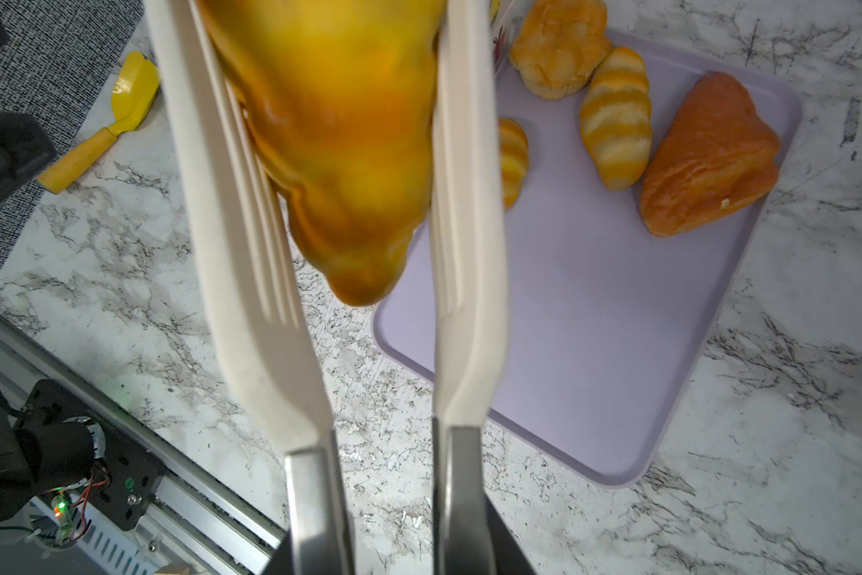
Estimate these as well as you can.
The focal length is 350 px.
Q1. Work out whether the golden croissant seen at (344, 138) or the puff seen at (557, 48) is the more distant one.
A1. the puff

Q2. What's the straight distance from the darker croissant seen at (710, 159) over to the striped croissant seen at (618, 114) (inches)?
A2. 3.2 inches

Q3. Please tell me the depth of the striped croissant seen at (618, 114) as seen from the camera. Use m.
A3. 0.316 metres

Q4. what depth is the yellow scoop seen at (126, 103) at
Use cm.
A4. 45.4 centimetres

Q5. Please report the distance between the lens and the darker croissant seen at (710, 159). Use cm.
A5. 29.0 centimetres

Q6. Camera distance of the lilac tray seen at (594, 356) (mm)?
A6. 318 millimetres

